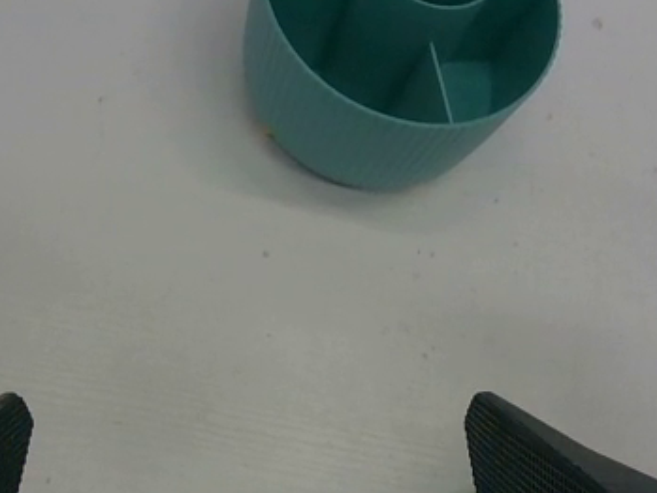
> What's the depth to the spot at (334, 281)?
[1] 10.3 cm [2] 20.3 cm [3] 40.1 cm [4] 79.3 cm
[3]
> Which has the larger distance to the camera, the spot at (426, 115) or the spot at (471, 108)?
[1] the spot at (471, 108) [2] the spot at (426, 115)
[1]
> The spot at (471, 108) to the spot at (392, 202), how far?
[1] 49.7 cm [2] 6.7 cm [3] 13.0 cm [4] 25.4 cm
[2]
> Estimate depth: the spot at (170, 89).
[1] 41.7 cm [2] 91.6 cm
[1]
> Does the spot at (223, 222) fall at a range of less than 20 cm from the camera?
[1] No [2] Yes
[1]
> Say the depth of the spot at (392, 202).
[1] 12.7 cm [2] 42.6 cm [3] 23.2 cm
[2]
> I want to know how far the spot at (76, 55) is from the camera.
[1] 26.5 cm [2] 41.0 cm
[2]
